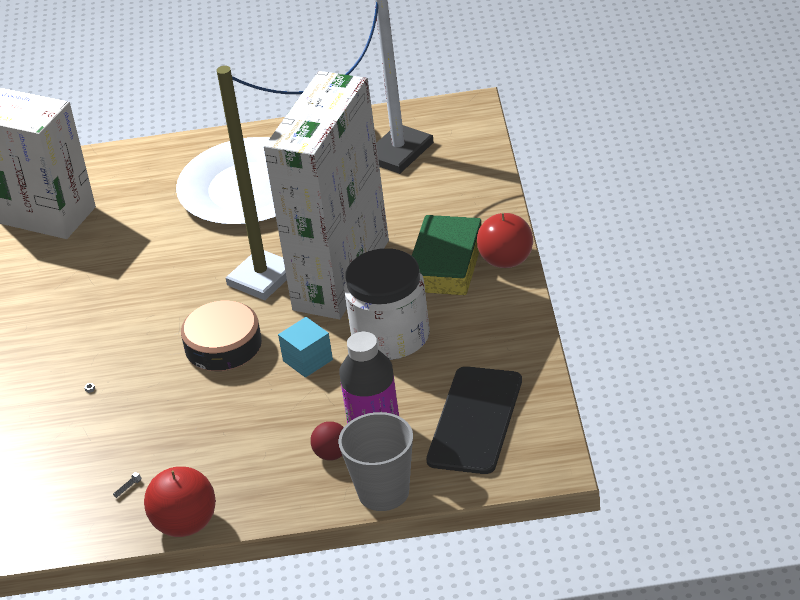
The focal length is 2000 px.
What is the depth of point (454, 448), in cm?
202.3
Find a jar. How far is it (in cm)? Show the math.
Pixel: (388, 301)
Endpoints: (378, 249), (394, 358)
Size in pixels = sqrt((394 - 378)^2 + (358 - 249)^2) = 110 px
Actual size ≈ 11.9 cm
Distance = focal length * actual size / size in pixels = 2000 * 11.9 / 110 = 216.4 cm
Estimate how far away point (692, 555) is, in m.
2.847
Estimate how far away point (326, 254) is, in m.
2.146
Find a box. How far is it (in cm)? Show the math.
Pixel: (326, 190)
Endpoints: (311, 81), (342, 315)
Size in pixels = sqrt((342 - 311)^2 + (315 - 81)^2) = 236 px
Actual size ≈ 26.0 cm
Distance = focal length * actual size / size in pixels = 2000 * 26.0 / 236 = 220.3 cm
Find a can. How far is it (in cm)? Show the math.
Pixel: (221, 335)
Endpoints: (183, 344), (259, 327)
Size in pixels = sqrt((259 - 183)^2 + (344 - 327)^2) = 78 px
Actual size ≈ 8.4 cm
Distance = focal length * actual size / size in pixels = 2000 * 8.4 / 78 = 215.4 cm
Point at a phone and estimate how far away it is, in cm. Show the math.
Pixel: (474, 420)
Endpoints: (443, 410), (506, 429)
Size in pixels = sqrt((506 - 443)^2 + (429 - 410)^2) = 66 px
Actual size ≈ 7.2 cm
Distance = focal length * actual size / size in pixels = 2000 * 7.2 / 66 = 218.2 cm
